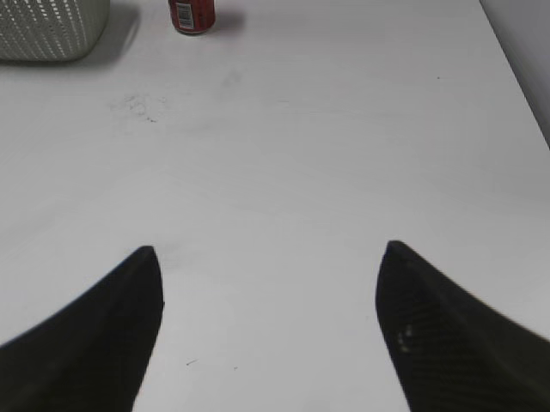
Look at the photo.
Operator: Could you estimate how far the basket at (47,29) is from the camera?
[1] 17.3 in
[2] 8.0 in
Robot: [1]
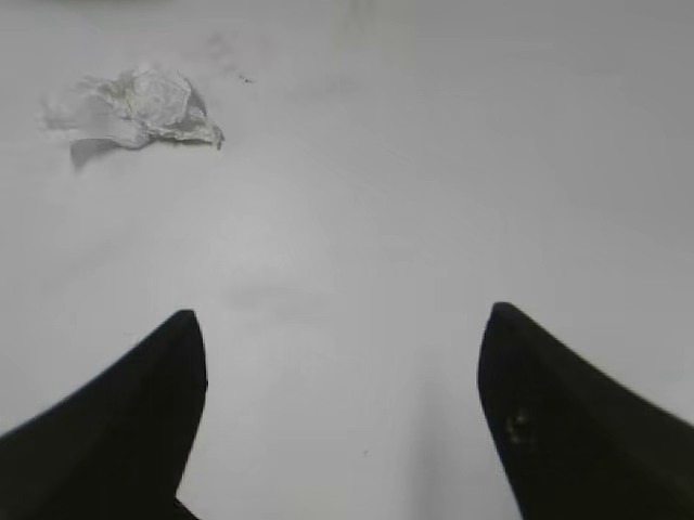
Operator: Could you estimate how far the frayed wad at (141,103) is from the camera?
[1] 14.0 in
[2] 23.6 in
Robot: [1]
